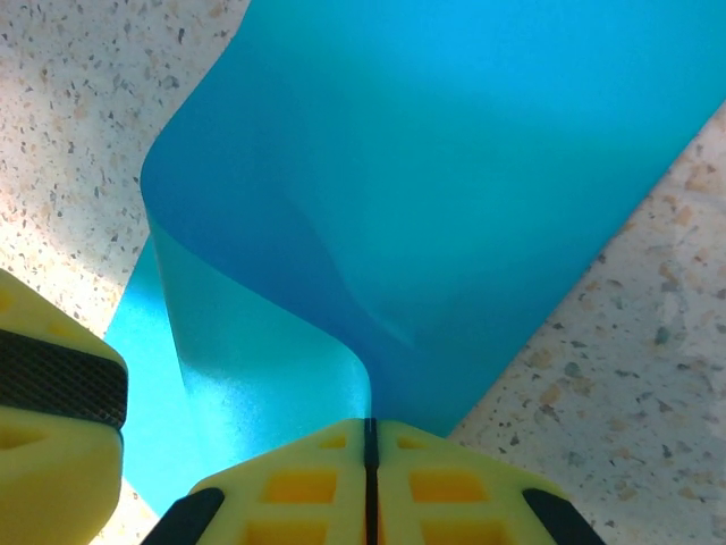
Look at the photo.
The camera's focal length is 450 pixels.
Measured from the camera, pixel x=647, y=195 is 7.6 cm away.
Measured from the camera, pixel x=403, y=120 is 9.2 cm away.
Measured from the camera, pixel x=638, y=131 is 7.5 cm away.
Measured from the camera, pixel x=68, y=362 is 7.7 cm away.
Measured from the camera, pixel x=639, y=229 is 7.7 cm away.
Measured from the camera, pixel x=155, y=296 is 12.7 cm away.
